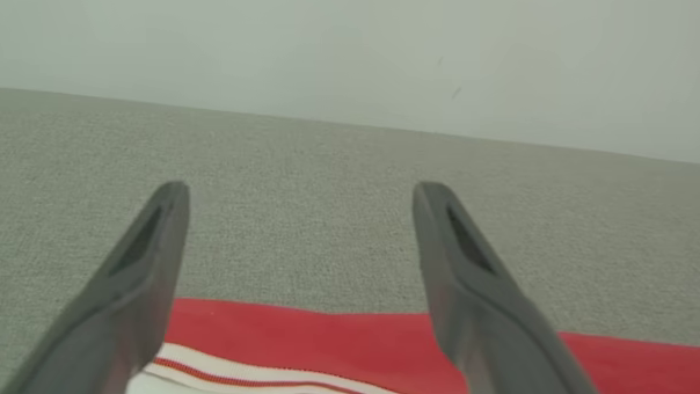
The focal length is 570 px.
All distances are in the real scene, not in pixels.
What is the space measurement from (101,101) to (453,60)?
1.257 feet

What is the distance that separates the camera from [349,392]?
224mm

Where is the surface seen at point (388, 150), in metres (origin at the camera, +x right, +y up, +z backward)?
(0.029, 0.038, -0.456)

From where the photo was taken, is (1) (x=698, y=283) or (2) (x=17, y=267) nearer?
(2) (x=17, y=267)

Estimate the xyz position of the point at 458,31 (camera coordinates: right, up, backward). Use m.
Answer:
(0.117, 0.182, -0.623)

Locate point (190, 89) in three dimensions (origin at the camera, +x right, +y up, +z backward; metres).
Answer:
(-0.173, 0.115, -0.587)

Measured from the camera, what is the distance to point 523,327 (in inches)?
3.08

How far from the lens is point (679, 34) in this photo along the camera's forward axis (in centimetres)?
69.1

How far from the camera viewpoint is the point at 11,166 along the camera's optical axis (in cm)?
33.1

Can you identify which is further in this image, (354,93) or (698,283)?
(354,93)

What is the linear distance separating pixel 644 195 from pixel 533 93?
0.238m

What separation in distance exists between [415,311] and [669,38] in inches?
22.85

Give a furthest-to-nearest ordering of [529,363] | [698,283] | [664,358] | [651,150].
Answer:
[651,150] → [698,283] → [664,358] → [529,363]

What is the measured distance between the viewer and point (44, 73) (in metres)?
0.543

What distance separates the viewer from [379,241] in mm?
335

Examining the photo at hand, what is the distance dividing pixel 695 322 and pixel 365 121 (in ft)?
1.294

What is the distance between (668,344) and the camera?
0.309m

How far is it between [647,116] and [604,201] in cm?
36.1

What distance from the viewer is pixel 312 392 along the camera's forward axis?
0.221 m

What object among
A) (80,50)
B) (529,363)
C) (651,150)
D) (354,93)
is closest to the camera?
(529,363)

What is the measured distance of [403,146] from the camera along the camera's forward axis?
0.468 m

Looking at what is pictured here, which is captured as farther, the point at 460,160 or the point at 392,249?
the point at 460,160
